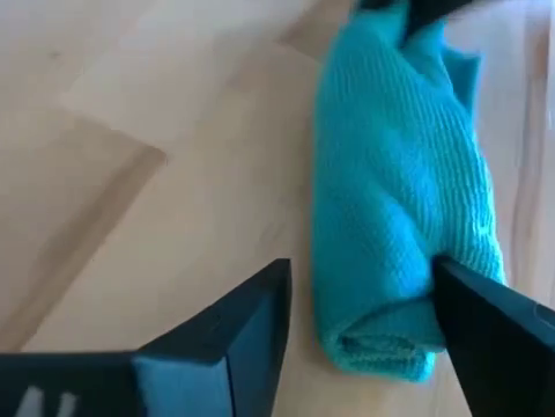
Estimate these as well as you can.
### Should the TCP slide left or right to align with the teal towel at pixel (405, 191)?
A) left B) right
B

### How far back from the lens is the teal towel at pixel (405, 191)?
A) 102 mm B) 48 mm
A

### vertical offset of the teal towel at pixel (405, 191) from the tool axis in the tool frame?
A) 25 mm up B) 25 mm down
A

